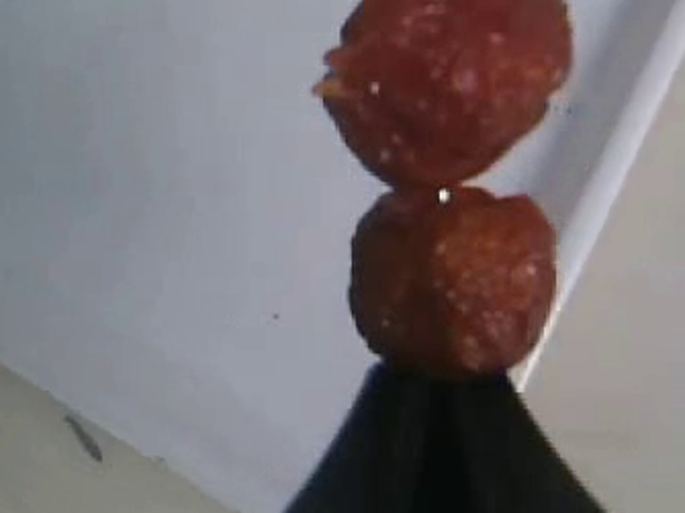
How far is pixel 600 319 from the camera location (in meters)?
0.211

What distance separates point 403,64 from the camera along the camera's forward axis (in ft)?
0.305

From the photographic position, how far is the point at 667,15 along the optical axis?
0.214m

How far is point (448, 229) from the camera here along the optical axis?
10.0cm

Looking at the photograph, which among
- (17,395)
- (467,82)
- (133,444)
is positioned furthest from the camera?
(17,395)

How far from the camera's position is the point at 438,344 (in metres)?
0.101

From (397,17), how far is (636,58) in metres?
0.136

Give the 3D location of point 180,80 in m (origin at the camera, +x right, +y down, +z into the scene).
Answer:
(-0.041, -0.044, 0.255)

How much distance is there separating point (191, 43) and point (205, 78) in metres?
0.011

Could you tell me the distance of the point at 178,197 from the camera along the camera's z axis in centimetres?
24.8

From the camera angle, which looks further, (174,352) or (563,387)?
(174,352)

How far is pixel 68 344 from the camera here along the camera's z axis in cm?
24.9

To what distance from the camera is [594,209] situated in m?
0.207

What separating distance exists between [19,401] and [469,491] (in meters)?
0.184

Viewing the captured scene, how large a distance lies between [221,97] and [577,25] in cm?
8.9

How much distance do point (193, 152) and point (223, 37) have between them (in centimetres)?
3.1

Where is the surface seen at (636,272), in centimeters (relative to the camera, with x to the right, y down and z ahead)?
(6.2, 0.4, 21.1)

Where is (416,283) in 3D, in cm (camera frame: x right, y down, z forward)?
(0.7, 0.3, 10.0)

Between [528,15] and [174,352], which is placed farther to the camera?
[174,352]

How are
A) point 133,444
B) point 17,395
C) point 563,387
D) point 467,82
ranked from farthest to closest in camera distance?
1. point 17,395
2. point 133,444
3. point 563,387
4. point 467,82

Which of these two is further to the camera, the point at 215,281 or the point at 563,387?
the point at 215,281

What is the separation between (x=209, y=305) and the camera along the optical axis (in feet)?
0.787

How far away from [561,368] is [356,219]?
0.057 meters
